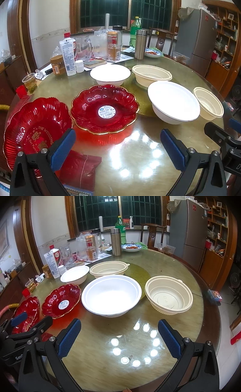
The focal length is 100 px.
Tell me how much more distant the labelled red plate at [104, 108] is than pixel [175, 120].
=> About 78 mm
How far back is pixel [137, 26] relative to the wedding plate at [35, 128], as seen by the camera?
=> About 538 mm
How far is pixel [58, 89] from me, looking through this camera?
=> About 352 mm
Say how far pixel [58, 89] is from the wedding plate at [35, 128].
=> About 210 mm
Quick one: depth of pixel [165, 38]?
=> About 1181 mm
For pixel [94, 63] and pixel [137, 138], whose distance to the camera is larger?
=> Pixel [94, 63]
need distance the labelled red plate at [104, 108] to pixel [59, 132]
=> About 128 mm
